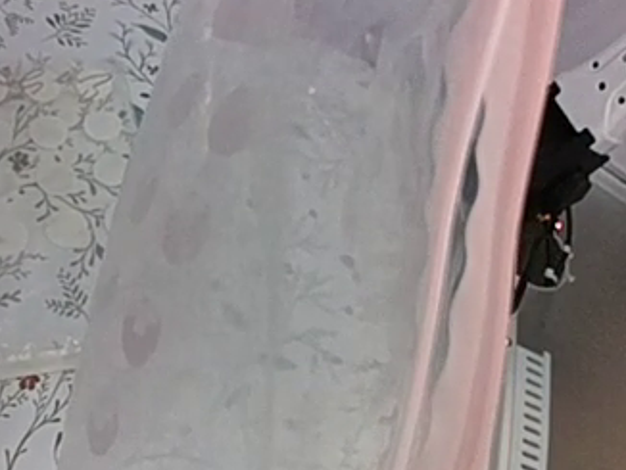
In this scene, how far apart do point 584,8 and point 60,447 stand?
64.2 cm

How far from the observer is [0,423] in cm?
33.2

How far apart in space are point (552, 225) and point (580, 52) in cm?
21.1

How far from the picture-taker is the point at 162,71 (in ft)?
1.751

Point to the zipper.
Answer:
(494, 231)

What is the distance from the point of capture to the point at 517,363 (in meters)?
0.520

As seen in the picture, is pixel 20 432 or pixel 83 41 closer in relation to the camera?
pixel 20 432

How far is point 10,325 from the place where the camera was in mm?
365

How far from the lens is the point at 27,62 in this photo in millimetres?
483

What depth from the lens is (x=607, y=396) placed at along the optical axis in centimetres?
54.6

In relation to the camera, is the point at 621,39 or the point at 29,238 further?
the point at 621,39

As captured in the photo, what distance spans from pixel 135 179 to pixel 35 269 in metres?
0.104

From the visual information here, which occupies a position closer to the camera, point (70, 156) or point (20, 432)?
point (20, 432)

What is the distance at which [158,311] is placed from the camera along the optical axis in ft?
1.340

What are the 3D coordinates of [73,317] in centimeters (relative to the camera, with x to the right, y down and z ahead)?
(-14.9, 5.1, 38.7)

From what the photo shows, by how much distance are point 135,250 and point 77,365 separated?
9.2 centimetres

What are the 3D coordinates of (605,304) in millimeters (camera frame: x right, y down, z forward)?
(297, 68, 618)

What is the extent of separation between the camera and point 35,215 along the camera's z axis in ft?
1.356
